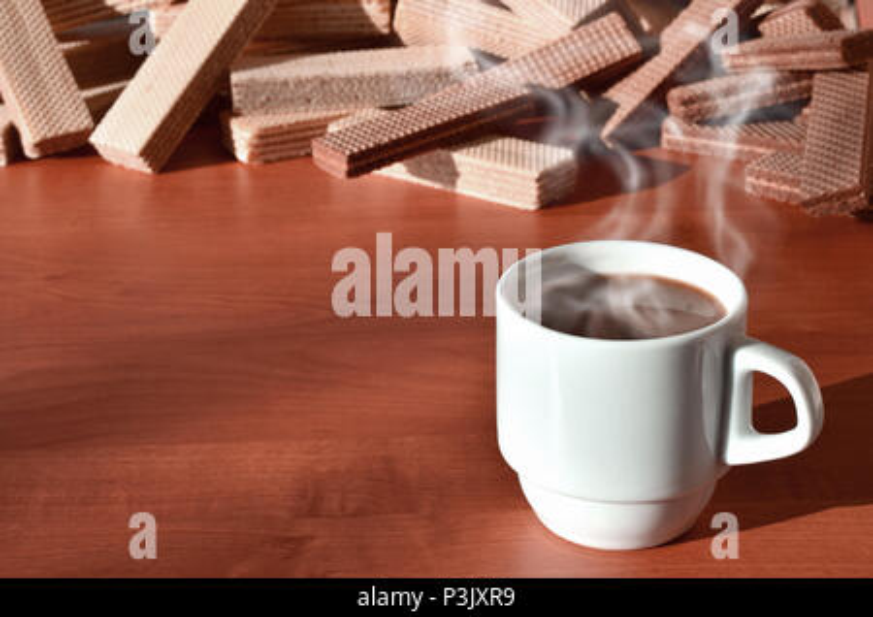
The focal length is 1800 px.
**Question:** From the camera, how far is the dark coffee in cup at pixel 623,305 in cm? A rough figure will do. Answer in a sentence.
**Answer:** From the lens, the dark coffee in cup at pixel 623,305 is about 53 cm away.

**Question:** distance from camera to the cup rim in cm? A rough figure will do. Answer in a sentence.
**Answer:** The range from the camera to the cup rim is 49 cm.

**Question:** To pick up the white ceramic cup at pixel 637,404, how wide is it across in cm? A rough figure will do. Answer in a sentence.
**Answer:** For the white ceramic cup at pixel 637,404, the width is 9 cm.

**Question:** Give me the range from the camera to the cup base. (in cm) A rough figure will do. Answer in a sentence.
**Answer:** As far as I can tell, the cup base is 52 cm from the camera.

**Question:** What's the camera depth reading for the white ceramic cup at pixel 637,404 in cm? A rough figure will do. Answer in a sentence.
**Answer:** The distance between the lens and the white ceramic cup at pixel 637,404 is 50 cm.

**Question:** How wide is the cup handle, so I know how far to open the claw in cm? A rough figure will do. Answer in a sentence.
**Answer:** The cup handle is approximately 3 cm in width.

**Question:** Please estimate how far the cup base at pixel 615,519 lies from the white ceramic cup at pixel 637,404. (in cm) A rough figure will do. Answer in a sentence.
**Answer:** The real-world distance between the cup base at pixel 615,519 and the white ceramic cup at pixel 637,404 is approximately 4 cm.

